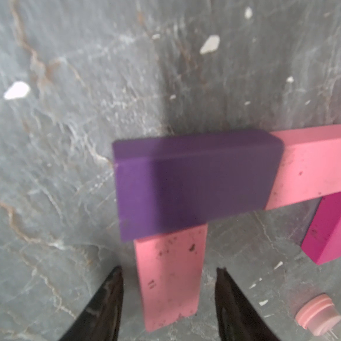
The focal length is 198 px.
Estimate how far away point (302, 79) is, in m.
0.08
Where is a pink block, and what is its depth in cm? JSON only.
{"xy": [170, 279], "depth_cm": 8.3}
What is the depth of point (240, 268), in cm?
13.0
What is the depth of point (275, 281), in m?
0.16
